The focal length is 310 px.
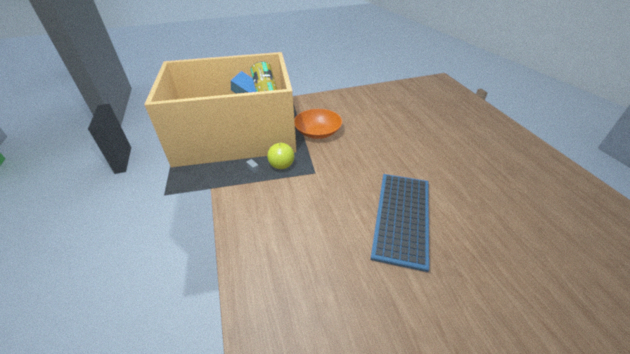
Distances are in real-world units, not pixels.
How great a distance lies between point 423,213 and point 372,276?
0.757 feet

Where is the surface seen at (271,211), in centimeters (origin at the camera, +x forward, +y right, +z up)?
(84.9, -11.7, -9.2)

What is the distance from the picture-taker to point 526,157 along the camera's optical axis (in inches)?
39.60

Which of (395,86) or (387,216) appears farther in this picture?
(395,86)

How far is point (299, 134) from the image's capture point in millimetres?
1116

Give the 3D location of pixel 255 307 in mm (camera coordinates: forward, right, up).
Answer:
(652, -124, -271)

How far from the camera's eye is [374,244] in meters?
0.749

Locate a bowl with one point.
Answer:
(318, 123)

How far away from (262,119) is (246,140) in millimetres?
90

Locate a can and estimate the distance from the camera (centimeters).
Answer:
(263, 76), 95.7 centimeters

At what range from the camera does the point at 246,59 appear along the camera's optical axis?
109.2cm

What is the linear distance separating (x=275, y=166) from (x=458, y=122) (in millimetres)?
707

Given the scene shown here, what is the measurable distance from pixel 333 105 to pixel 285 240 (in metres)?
0.684

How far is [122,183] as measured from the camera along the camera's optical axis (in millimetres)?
2073

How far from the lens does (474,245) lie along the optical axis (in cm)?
75.9

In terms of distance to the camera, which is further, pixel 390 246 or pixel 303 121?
pixel 303 121

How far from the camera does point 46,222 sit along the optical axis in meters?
1.834

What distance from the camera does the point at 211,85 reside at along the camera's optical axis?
3.710 ft

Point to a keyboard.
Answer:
(402,223)
